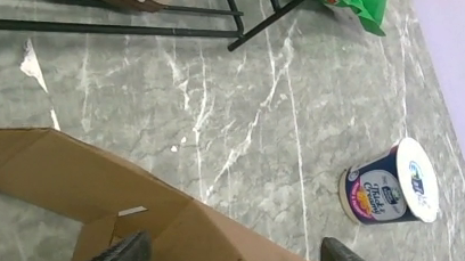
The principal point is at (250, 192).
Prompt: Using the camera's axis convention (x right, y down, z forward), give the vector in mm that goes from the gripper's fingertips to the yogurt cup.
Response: (118, -20, 206)

